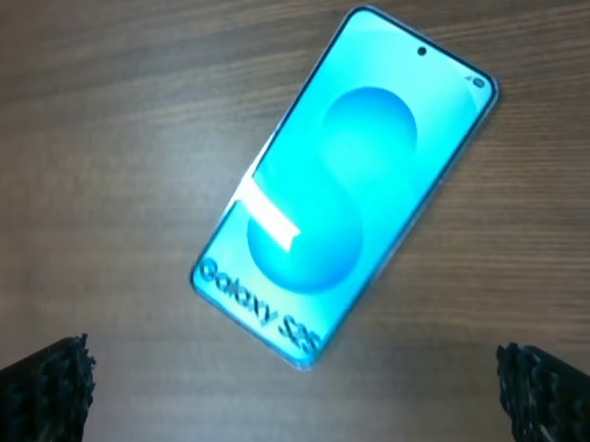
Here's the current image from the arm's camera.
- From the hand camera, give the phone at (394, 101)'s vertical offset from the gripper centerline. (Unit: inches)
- 1.2 inches up.
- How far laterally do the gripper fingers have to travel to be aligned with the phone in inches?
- 1.5 inches right.
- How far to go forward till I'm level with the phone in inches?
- Roughly 4.5 inches.
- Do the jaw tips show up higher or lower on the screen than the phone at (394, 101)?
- Lower.
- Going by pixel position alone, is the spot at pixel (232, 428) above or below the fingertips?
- Below.
